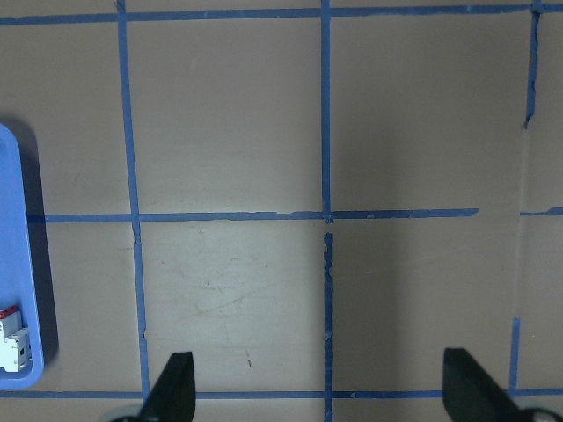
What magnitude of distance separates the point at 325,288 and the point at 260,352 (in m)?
0.119

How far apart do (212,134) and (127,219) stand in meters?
0.152

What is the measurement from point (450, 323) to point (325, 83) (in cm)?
34.0

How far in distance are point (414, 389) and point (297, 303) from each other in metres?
0.192

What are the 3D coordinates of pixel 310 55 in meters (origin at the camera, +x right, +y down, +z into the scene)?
(0.031, -0.185, 0.482)

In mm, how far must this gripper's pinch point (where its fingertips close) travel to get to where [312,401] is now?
425

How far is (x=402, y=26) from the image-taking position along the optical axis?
476 mm

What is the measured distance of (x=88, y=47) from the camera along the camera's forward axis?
1.590 ft

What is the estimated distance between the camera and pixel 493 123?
489mm

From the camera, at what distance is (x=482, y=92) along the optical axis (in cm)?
48.4

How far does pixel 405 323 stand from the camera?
523 mm

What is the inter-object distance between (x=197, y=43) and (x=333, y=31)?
161 mm

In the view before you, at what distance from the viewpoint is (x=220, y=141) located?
0.497 meters

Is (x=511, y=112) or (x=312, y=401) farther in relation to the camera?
(x=312, y=401)

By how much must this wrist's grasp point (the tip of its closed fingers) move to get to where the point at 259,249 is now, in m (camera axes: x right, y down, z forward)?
(-0.043, -0.011, 0.353)

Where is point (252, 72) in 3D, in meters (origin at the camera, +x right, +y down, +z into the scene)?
(-0.037, -0.167, 0.485)

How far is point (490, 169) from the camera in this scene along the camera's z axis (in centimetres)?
49.6

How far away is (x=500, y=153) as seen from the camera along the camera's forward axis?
493mm

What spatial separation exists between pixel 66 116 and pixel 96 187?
9.2 cm

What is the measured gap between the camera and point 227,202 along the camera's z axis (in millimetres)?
506

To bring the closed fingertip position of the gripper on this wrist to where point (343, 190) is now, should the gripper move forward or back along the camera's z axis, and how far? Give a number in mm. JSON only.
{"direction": "forward", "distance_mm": 342}

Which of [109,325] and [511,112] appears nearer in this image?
[511,112]

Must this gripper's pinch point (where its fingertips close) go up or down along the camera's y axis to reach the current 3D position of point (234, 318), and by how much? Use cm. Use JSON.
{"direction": "down", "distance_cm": 7.9}

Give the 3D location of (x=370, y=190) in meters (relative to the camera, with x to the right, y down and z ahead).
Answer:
(0.107, -0.027, 0.501)
